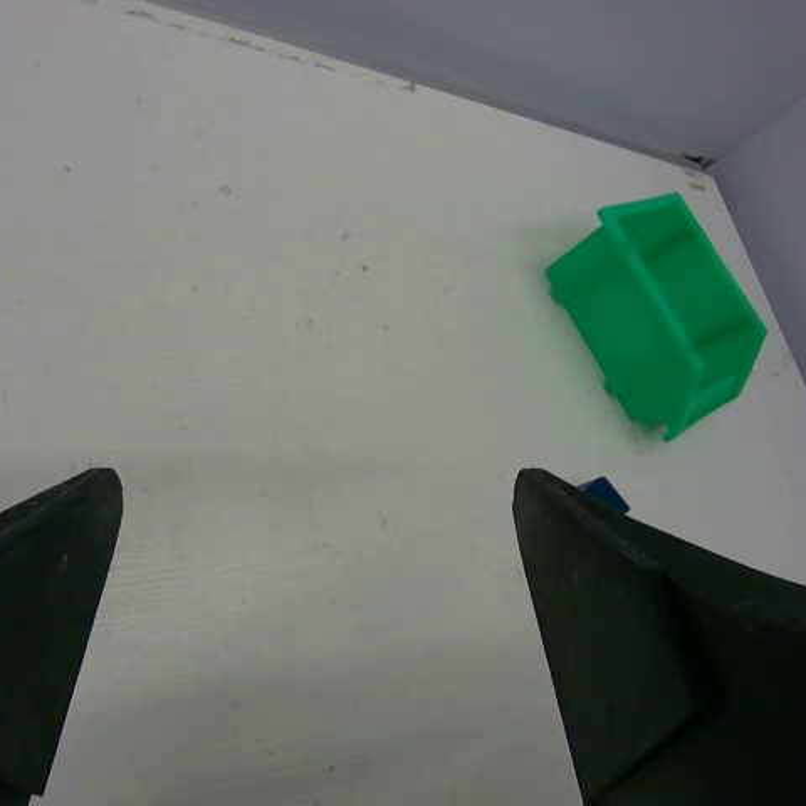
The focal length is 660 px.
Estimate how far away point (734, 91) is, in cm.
71.9
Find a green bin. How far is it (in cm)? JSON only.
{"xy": [669, 326], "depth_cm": 48.5}
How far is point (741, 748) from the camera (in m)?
0.068
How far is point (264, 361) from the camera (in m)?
0.401
